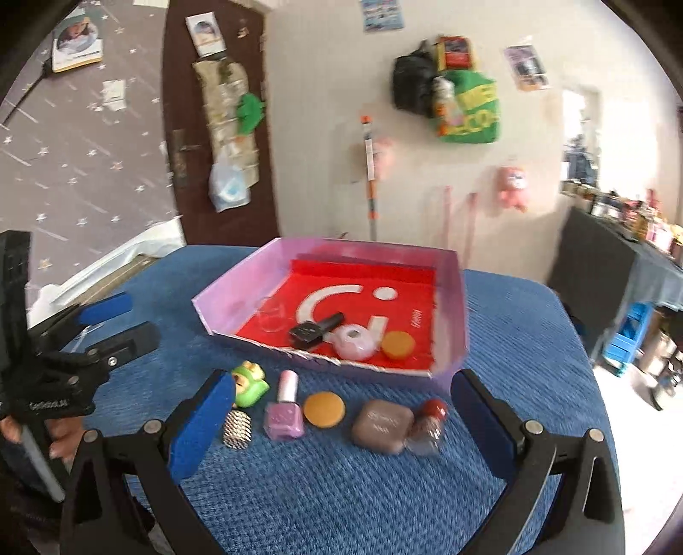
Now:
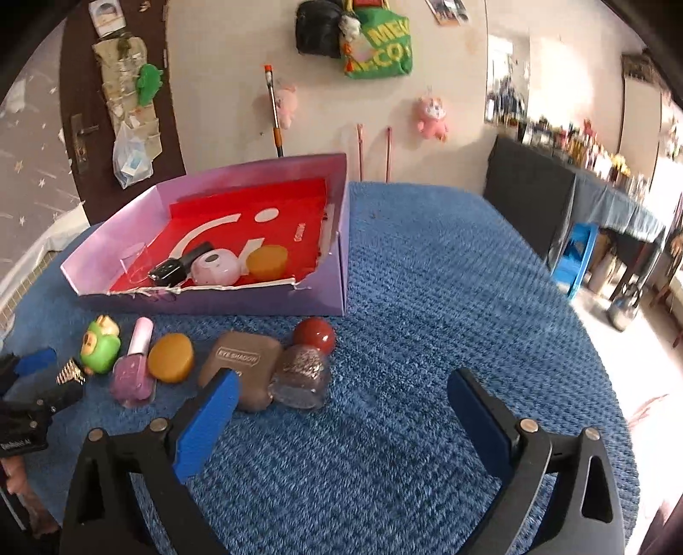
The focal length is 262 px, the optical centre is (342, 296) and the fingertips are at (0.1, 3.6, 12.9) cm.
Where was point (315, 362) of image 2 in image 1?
[437, 428]
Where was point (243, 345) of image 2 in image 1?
[387, 410]
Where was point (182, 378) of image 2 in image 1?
[332, 426]
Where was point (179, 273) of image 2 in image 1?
[319, 337]
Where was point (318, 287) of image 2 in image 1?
[443, 377]
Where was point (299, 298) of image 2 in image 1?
[426, 382]
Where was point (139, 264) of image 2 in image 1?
[266, 312]
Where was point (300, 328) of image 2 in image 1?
[428, 405]
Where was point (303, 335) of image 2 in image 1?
[430, 410]
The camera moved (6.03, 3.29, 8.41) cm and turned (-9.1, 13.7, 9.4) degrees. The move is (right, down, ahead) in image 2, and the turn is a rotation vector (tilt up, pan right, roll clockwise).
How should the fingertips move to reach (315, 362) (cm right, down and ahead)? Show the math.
In image 1: (437, 428)
Lens distortion: too large to triangulate
Depth by eye: about 13.3 cm
Right of the camera = (x - centre x) * depth / focal length = (315 - 342) * 13.3 / 262 = -1.4 cm
Down from the camera = (y - centre y) * depth / focal length = (362 - 296) * 13.3 / 262 = 3.4 cm
From the fingertips = (right, down, depth) - fingertips = (-1.4, 3.4, 13.3) - (0.1, 3.6, 12.9) = (-1.5, -0.2, 0.4) cm
Would closing now pinch that exact spot? yes
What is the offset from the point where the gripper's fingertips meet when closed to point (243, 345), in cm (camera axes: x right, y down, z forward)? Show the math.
In image 1: (387, 410)
Lens distortion: too large to triangulate
Depth by eye: about 15.0 cm
Right of the camera: about -6.0 cm
Down from the camera: about 3.0 cm
From the fingertips = (right, down, depth) - fingertips = (-6.0, 3.0, 15.0) - (0.1, 3.6, 12.9) = (-6.1, -0.6, 2.1) cm
Would closing now pinch that exact spot? no
